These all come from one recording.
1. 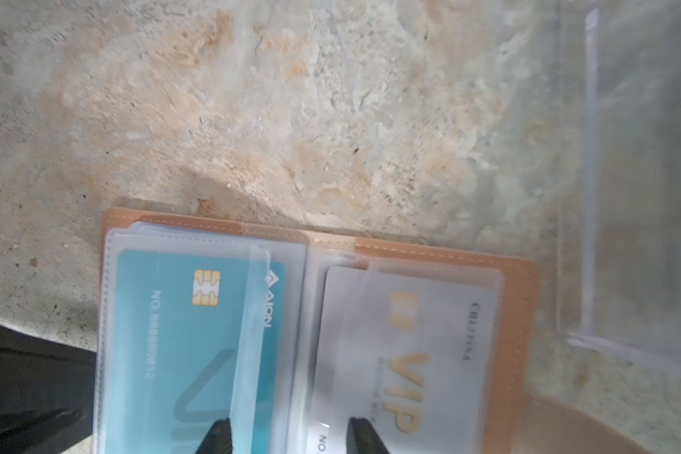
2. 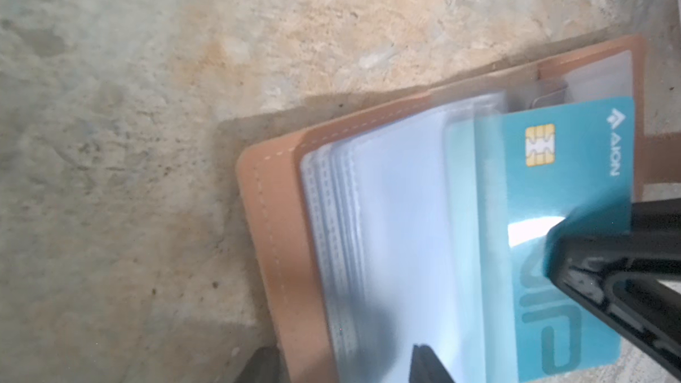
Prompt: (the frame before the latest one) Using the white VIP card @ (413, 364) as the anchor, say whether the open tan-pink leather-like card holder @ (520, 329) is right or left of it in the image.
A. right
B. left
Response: A.

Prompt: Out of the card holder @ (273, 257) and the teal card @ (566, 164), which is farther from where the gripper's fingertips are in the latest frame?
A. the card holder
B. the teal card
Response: B.

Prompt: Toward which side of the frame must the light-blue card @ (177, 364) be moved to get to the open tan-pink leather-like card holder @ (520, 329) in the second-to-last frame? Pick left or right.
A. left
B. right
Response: B.

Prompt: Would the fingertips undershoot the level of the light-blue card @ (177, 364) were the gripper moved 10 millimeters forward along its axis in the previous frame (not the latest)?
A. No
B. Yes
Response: B.

